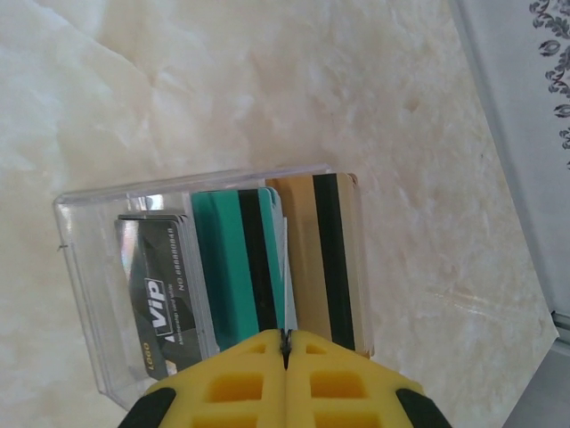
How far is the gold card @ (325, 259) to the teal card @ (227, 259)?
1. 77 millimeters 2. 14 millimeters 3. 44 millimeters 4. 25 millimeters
3. 44 millimeters
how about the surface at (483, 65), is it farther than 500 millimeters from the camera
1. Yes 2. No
2. No
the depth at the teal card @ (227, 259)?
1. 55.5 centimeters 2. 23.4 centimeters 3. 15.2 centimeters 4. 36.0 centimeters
3. 15.2 centimeters
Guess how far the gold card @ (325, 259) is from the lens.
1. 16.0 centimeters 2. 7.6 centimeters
1. 16.0 centimeters
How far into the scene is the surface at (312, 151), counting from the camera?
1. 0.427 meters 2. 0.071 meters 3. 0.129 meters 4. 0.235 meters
4. 0.235 meters
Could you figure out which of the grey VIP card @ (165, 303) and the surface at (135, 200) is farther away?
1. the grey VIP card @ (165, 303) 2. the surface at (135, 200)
2. the surface at (135, 200)
